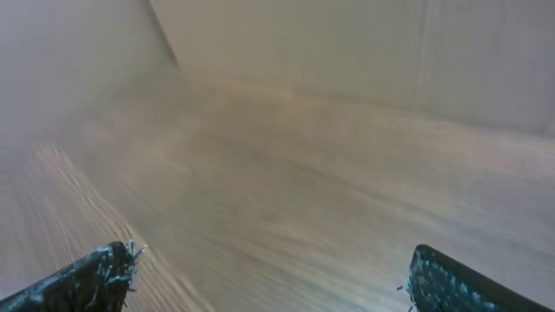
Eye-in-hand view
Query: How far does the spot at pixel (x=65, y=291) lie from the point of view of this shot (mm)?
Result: roughly 64 mm
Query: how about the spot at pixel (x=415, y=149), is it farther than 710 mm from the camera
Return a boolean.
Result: false
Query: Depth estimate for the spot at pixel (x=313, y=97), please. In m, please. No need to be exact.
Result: roughly 0.51 m
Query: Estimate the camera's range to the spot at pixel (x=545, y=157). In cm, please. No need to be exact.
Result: roughly 31 cm
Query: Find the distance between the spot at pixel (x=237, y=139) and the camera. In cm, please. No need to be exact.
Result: roughly 47 cm
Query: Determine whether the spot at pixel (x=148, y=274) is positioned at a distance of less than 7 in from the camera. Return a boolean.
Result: false
